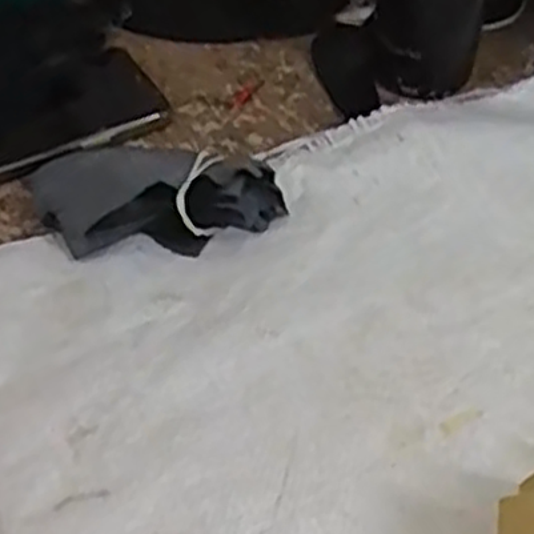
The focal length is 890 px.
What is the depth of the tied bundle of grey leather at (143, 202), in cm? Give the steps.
Edges: (33, 204), (284, 197)
Real size ≈ 13.1 cm
Apparent size = √((284 − 33)² + (204 − 197)²) = 251 px
Depth = focal length × real size / apparent size = 890 × 13.1 / 251 = 46.5 cm
